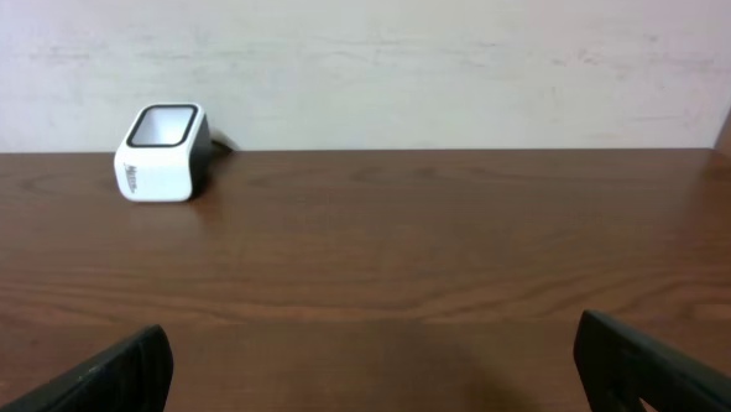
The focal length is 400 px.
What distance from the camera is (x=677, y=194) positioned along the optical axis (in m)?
0.48

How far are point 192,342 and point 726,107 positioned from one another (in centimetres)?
73.6

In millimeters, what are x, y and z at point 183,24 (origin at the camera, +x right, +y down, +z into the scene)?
(-237, -237, 518)

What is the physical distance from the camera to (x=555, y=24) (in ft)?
1.69

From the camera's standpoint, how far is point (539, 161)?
56.3 centimetres

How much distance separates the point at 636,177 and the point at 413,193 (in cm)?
29.7

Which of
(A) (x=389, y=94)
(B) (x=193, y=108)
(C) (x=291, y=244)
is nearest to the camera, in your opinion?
(C) (x=291, y=244)

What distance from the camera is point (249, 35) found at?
0.52m

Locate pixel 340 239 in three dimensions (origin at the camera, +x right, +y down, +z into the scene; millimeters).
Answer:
(-25, 34, 408)

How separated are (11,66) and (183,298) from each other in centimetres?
48.0

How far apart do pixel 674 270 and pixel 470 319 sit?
0.21 metres

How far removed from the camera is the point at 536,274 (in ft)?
1.19

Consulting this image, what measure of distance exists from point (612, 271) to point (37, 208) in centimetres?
62.2

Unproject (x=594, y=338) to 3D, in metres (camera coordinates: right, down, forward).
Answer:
(0.051, 0.029, 0.088)

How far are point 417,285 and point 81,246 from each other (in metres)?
0.34

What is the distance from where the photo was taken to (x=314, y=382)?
26.8 cm

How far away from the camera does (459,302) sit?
13.05 inches

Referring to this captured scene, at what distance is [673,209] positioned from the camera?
0.46m

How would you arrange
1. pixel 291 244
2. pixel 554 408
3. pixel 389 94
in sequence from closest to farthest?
pixel 554 408 → pixel 291 244 → pixel 389 94

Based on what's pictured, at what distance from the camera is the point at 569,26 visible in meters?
0.52

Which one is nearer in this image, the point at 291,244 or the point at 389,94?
the point at 291,244

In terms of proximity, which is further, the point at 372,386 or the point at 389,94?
the point at 389,94

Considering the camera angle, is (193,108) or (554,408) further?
(193,108)
